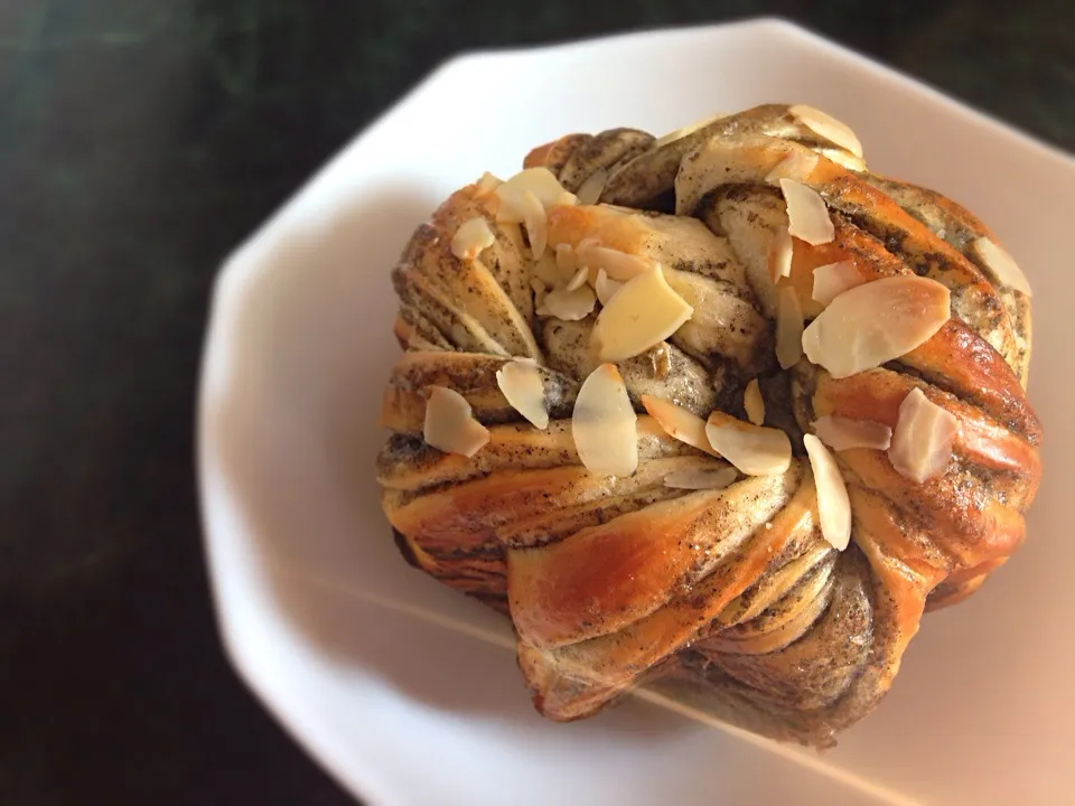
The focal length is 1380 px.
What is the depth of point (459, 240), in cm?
20.7
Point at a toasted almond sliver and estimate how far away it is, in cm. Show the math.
Location: (876, 324)
Edges: (806, 354), (947, 292)
Apparent span = sqrt((947 - 806)^2 + (354 - 292)^2) = 154 px
Real span ≈ 2.1 cm
Distance = focal length * real span / apparent span = 1380 * 2.1 / 154 = 18.8 cm
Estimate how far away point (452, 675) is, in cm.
22.9
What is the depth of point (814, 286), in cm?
19.2
